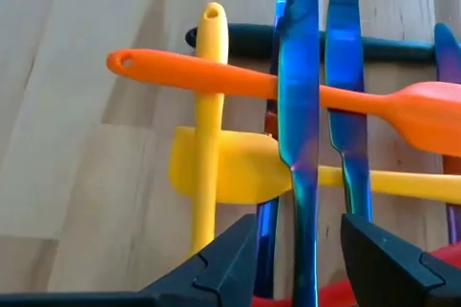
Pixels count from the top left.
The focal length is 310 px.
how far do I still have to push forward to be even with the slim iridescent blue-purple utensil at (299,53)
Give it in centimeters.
Close to 7.1 centimeters.
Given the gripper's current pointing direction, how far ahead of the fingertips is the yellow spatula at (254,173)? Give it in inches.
Roughly 1.9 inches.
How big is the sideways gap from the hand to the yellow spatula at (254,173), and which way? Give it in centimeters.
2.0 centimeters to the left or so.
